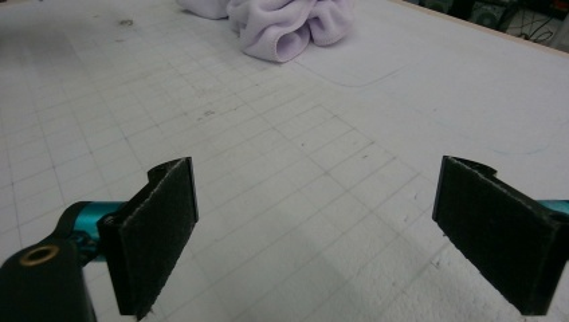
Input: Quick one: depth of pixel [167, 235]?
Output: From the lens, pixel [167, 235] is about 7.9 cm away.
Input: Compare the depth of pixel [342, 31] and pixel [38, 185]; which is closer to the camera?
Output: Between pixel [342, 31] and pixel [38, 185], the one closer to the camera is pixel [38, 185].
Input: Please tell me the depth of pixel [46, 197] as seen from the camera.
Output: The range from the camera to pixel [46, 197] is 17.8 cm.
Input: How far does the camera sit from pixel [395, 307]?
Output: Pixel [395, 307] is at a depth of 13.2 cm.
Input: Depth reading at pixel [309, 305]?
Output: In this image, the depth of pixel [309, 305] is roughly 13.3 cm.
